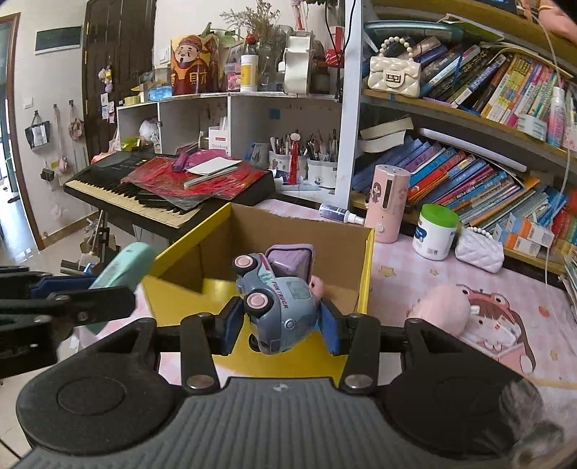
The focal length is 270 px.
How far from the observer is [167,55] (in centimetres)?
107.9

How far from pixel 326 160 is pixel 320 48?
0.37 metres

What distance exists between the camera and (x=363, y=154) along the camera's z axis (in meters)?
0.67

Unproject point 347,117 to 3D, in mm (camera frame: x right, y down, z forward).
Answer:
(158, -286, 571)

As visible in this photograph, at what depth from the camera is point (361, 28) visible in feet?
1.47

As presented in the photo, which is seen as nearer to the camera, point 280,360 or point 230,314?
point 230,314

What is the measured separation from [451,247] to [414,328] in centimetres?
59.9

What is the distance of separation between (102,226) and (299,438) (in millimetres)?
1444

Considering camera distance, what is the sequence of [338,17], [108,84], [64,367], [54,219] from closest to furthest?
[64,367] → [338,17] → [108,84] → [54,219]

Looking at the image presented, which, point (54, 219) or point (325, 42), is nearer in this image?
point (325, 42)

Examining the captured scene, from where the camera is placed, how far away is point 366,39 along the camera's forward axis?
18.95 inches

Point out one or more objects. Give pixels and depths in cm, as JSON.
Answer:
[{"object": "pink canister", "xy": [388, 204], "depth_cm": 52.9}, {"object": "keyboard", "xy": [144, 195], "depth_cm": 64.5}, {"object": "white purse", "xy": [478, 249], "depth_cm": 47.1}, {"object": "blue toy truck", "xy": [278, 307], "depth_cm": 12.1}, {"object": "green-lidded jar", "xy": [435, 231], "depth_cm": 48.9}, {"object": "pink plush pig", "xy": [442, 312], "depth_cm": 30.3}]

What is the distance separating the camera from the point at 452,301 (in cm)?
31.0

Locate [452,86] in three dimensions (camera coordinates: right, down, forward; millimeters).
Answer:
(414, -368, 465)

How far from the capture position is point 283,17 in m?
0.67

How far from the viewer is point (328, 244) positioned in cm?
40.6

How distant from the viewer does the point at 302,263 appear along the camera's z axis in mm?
156

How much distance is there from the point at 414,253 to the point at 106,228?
51.72 inches
